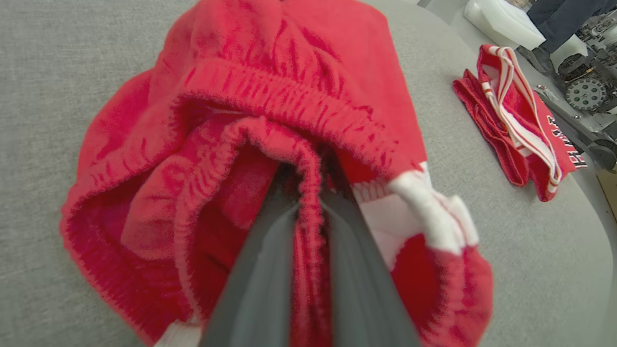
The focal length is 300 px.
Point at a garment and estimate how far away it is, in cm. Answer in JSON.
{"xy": [539, 157], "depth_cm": 30.2}
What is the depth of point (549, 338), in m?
0.225
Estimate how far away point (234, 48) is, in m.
0.090
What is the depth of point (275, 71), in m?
0.089
